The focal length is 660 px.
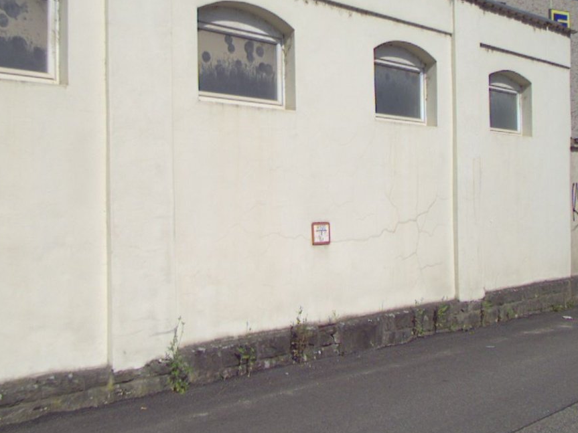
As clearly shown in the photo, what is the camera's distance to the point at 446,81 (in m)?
8.07

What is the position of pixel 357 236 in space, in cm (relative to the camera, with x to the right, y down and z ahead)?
(69, 19, 695)

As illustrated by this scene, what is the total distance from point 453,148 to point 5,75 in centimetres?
544

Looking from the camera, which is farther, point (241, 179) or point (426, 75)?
point (426, 75)

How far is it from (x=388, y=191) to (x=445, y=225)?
114 cm

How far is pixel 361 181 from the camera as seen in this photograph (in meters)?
7.02

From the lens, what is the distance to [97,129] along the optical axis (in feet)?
15.9

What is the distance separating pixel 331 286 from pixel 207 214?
1666mm

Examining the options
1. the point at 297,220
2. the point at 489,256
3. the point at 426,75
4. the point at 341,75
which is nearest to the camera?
the point at 297,220

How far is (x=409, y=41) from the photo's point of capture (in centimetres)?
771

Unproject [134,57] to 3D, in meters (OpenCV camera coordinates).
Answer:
(-1.20, -1.19, 5.03)

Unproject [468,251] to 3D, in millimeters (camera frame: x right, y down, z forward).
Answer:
(2149, 405, 8287)

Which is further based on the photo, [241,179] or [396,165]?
[396,165]

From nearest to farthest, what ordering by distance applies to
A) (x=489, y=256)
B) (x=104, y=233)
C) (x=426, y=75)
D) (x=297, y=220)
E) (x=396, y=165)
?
(x=104, y=233) < (x=297, y=220) < (x=396, y=165) < (x=426, y=75) < (x=489, y=256)

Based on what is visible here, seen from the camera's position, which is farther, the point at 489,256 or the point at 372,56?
the point at 489,256

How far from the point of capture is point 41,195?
4527 mm

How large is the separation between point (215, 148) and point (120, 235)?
119cm

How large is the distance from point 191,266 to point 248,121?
4.52ft

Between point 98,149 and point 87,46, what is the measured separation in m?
0.74

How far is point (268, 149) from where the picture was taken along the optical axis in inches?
240

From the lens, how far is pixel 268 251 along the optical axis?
6066 millimetres

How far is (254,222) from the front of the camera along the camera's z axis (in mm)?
5976

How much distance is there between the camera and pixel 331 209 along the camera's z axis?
6.68 metres
